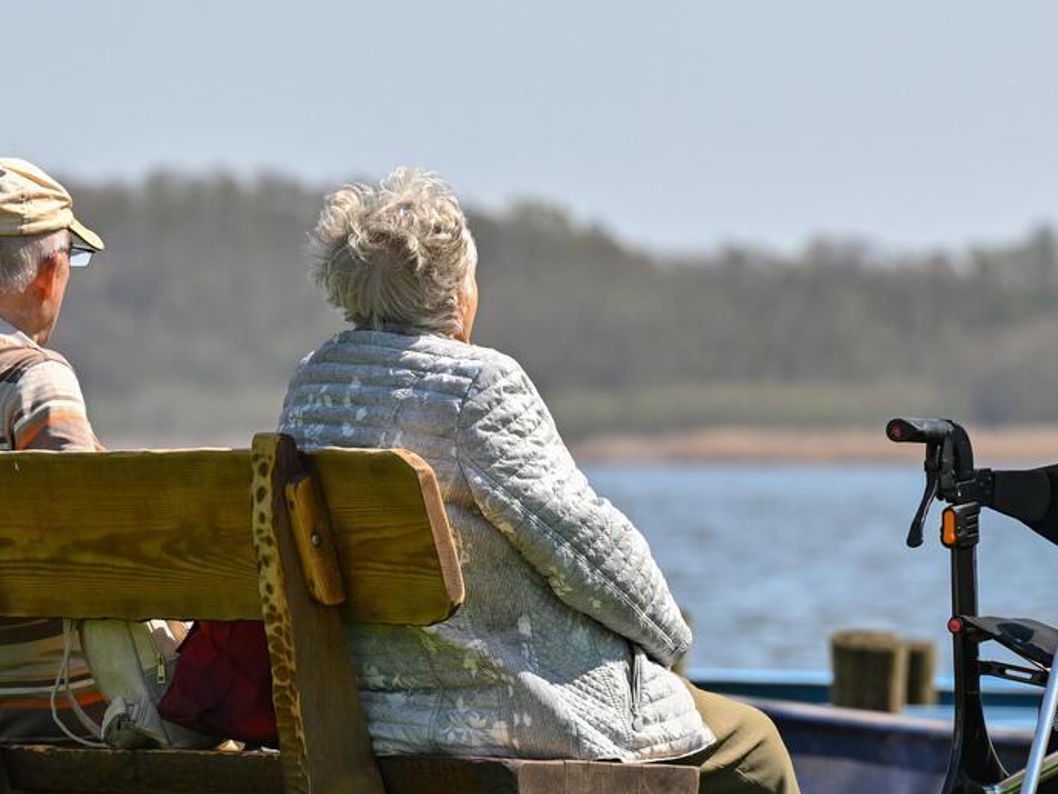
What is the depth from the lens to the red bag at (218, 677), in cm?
991.4
